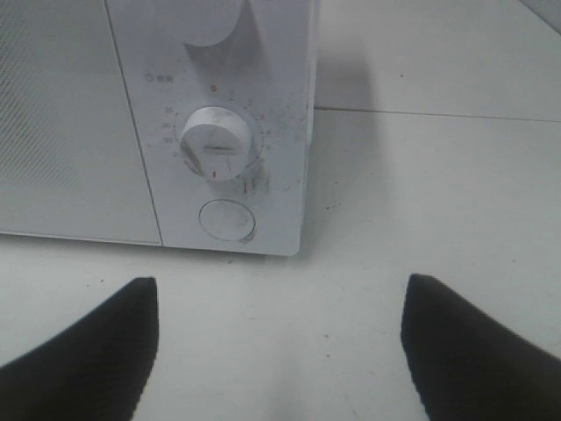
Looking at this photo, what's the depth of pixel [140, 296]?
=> about 10.4 cm
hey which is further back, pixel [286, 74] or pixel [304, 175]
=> pixel [304, 175]
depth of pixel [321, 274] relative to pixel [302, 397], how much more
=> about 7.1 cm
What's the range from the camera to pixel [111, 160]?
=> about 25.7 cm
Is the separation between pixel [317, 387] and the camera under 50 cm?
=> yes
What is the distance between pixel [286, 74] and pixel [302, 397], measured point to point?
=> about 17.2 cm
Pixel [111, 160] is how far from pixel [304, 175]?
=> about 11.3 cm
